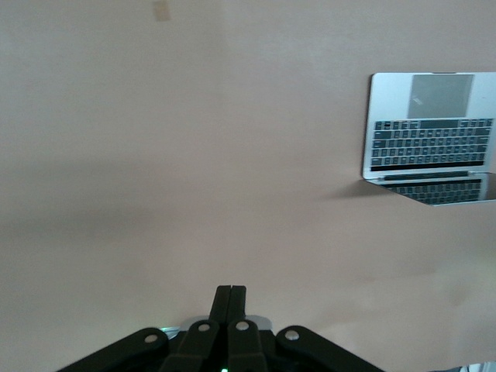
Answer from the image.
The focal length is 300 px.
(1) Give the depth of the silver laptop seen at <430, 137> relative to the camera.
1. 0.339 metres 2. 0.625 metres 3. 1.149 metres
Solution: 2.
